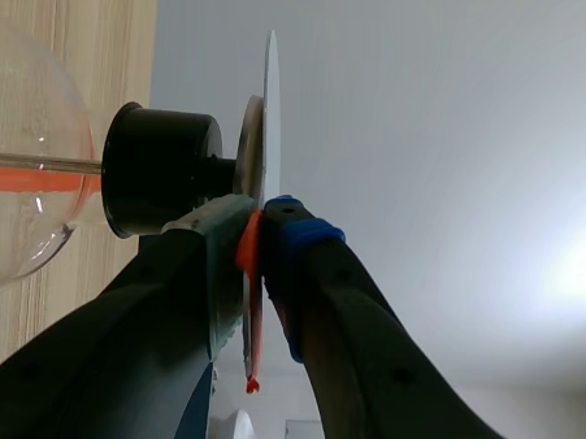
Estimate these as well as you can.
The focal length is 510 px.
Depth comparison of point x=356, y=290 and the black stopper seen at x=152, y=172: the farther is the black stopper seen at x=152, y=172.
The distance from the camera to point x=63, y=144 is 131 millimeters.
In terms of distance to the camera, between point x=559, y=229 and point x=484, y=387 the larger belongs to point x=484, y=387.
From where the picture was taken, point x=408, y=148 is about 1335 millimeters away.
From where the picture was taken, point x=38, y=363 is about 66 millimeters away.
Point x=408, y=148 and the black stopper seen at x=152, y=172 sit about 1264 millimeters from each other.
